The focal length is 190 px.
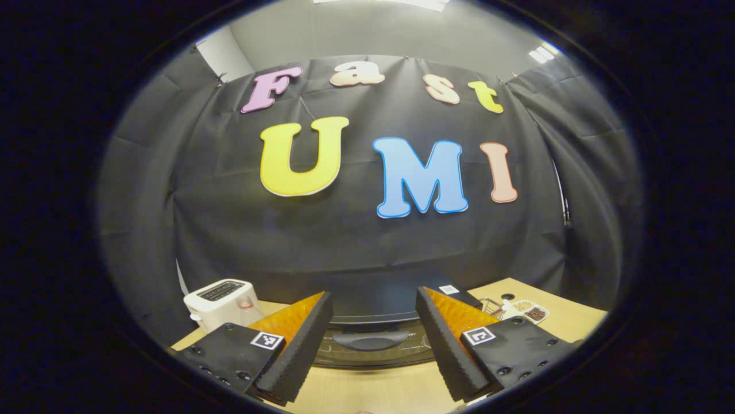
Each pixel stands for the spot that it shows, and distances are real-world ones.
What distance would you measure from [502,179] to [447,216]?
14.54 inches

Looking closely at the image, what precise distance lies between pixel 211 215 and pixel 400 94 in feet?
3.302

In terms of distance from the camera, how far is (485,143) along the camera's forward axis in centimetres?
67.2

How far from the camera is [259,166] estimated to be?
59.1 cm

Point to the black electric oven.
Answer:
[373,322]

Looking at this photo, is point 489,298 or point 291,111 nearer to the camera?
point 489,298

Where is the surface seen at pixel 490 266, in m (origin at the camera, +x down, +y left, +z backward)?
(0.272, -0.538, -0.646)

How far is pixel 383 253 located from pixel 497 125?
94.7cm

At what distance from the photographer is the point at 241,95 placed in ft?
1.969

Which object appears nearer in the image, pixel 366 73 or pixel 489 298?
pixel 489 298

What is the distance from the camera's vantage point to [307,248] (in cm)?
60.3

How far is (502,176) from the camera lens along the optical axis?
66.0cm

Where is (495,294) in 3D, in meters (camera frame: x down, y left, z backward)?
(0.375, -0.512, -0.531)

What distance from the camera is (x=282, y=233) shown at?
594mm

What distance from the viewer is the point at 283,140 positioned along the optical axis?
602mm

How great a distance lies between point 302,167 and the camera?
617 mm

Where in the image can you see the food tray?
(528,310)

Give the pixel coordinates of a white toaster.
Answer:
(221, 302)

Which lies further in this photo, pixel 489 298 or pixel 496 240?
pixel 496 240

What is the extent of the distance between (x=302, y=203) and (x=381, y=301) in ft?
1.446
